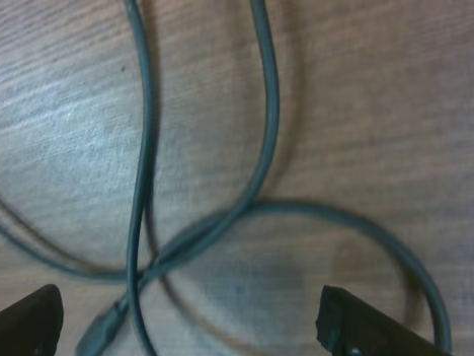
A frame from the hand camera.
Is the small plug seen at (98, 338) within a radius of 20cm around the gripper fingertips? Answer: Yes
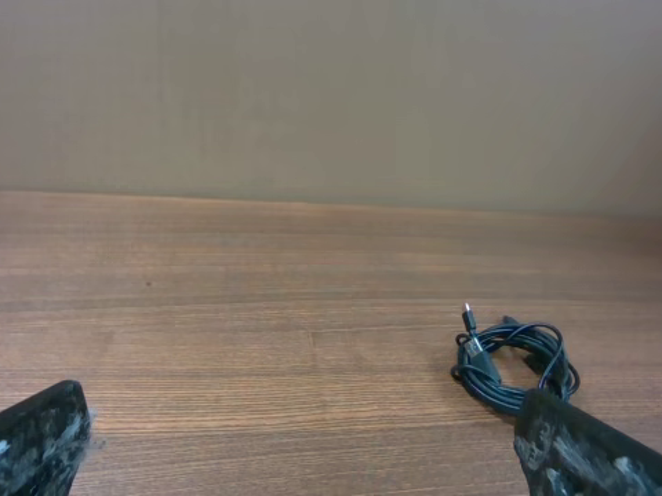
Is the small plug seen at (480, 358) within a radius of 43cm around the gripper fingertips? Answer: Yes
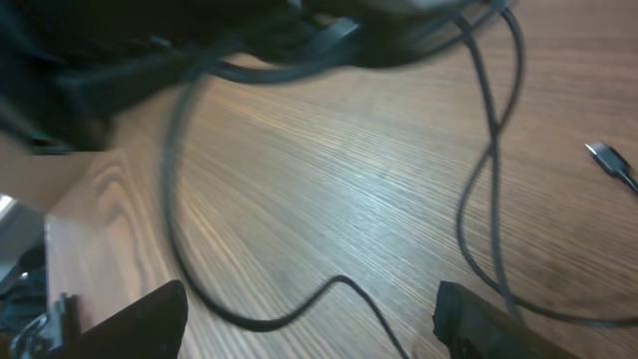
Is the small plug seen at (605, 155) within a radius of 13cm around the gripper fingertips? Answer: No
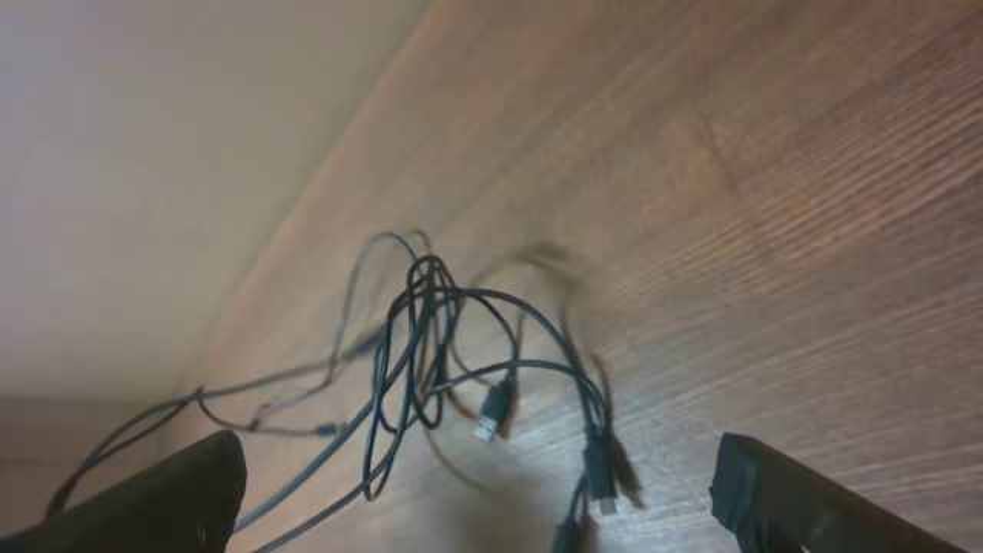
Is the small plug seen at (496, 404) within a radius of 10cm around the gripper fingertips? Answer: No
